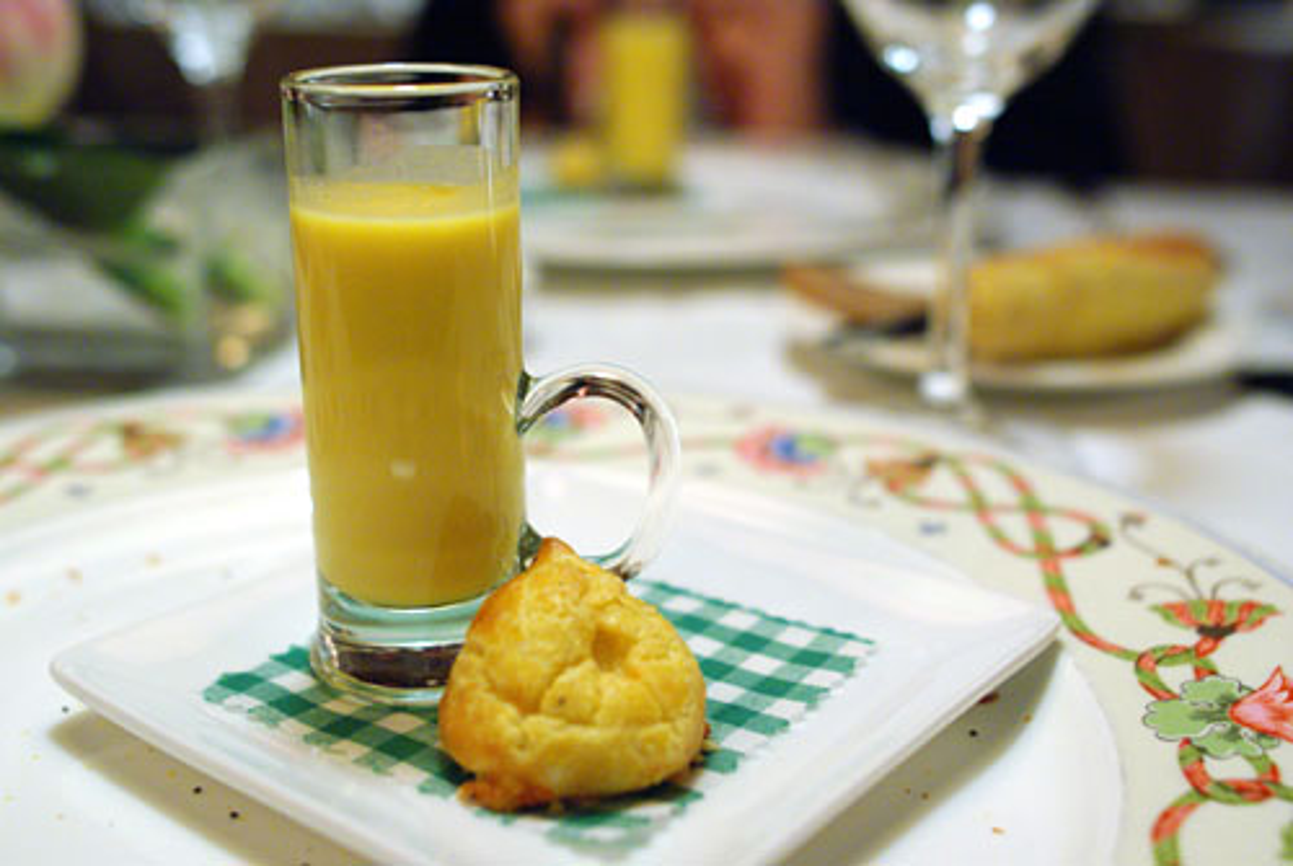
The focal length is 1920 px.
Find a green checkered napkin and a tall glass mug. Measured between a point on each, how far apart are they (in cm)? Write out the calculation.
Green checkered napkin: pixel (735, 714), depth ~ 31.3 cm
Tall glass mug: pixel (422, 365), depth ~ 32.0 cm
Difference across the image ~ 7.7 cm
Depth difference = 32.0 - 31.3 = 0.7 cm
Total distance = sqrt(difference across the image**2 + depth difference**2) = sqrt(7.7**2 + 0.7**2) = 7.7 cm
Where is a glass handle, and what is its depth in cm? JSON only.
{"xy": [655, 448], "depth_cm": 33.4}
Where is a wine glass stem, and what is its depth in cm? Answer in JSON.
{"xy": [952, 264], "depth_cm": 48.1}
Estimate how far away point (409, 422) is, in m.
0.322
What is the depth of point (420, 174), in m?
0.320
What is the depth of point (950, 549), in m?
0.382
